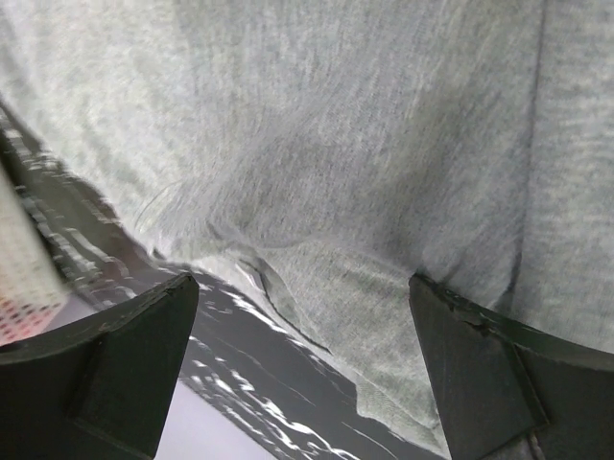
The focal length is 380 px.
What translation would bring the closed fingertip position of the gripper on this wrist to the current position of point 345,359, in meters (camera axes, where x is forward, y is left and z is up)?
(0.022, -0.019, -0.039)

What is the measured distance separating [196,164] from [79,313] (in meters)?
0.423

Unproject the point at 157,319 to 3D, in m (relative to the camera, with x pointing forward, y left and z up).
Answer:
(0.110, 0.045, -0.026)

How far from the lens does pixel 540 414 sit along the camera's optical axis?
6.7 cm

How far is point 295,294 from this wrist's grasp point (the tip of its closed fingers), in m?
0.018

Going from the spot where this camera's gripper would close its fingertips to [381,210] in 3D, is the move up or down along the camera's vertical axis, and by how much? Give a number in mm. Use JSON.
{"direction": "up", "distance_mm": 27}

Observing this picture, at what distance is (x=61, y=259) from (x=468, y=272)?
0.438 metres

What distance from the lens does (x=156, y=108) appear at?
16.9 cm

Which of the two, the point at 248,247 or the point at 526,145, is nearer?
the point at 526,145

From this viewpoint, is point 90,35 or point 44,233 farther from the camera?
point 44,233

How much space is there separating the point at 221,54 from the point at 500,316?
12.4 centimetres

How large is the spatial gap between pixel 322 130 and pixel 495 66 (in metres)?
0.053

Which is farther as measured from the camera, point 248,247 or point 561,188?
point 248,247

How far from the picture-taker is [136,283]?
12.82 inches

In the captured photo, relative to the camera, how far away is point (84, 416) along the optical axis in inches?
2.94

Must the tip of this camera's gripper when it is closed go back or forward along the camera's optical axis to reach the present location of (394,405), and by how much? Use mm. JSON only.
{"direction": "forward", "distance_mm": 27}

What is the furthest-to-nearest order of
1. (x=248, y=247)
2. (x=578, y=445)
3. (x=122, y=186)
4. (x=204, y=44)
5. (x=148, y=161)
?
1. (x=122, y=186)
2. (x=148, y=161)
3. (x=248, y=247)
4. (x=204, y=44)
5. (x=578, y=445)

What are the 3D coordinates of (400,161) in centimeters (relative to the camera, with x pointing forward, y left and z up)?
(11.7, -2.9, 2.3)

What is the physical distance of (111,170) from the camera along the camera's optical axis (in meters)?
0.210

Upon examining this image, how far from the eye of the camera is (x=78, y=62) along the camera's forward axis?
0.592 ft

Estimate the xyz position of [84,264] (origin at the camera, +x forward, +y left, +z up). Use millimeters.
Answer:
(378, 228, -32)

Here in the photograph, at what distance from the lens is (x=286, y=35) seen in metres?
0.117

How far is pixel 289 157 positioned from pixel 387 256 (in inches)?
1.99

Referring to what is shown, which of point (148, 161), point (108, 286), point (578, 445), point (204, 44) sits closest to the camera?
point (578, 445)

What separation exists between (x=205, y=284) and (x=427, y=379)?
0.519ft

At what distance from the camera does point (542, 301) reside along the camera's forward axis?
0.363 feet

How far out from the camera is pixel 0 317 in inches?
14.86
